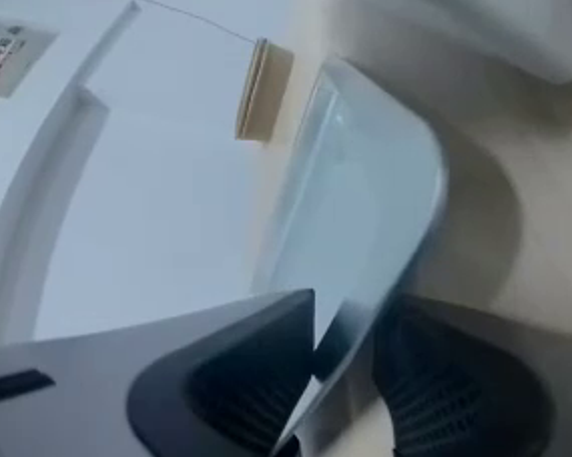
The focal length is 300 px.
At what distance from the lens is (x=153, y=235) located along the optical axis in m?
1.122

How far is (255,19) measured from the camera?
52.80 inches

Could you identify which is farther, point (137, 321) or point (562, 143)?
point (137, 321)

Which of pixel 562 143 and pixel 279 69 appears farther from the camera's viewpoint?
pixel 279 69

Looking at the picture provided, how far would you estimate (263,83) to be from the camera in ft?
1.347

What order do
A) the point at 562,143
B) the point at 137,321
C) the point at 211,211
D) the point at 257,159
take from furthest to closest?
the point at 211,211 > the point at 137,321 > the point at 257,159 > the point at 562,143

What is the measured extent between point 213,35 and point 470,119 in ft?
5.546

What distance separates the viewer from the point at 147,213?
1.145 meters

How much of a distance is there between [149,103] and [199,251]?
2.256 ft

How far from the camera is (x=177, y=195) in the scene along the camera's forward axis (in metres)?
1.205

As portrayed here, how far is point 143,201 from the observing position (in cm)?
115.3

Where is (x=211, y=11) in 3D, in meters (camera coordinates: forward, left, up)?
(1.319, 0.439, 1.095)

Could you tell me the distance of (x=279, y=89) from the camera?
41.7cm

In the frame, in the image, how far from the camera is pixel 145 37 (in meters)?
1.298

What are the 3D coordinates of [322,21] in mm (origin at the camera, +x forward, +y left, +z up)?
(280, -33, 227)

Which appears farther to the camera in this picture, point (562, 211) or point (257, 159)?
point (257, 159)

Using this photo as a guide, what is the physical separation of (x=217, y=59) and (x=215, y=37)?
140 millimetres

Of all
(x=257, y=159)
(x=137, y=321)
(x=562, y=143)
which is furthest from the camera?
(x=137, y=321)

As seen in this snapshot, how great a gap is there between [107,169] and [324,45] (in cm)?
115.4

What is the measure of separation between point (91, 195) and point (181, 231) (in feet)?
1.220

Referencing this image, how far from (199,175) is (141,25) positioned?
90.2 cm

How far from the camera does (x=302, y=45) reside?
35.6cm

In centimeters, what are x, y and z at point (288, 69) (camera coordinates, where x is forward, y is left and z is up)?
(40.2, 0.4, 23.1)
